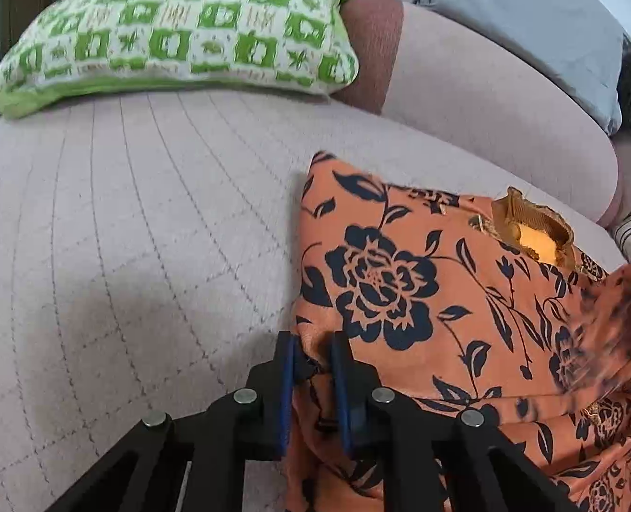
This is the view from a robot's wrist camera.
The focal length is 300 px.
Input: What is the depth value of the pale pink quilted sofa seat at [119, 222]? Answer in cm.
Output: Approx. 15.1 centimeters.
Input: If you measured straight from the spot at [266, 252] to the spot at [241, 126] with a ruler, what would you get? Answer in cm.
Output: Approx. 15.9 centimeters.
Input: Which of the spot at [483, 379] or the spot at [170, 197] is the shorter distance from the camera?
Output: The spot at [483, 379].
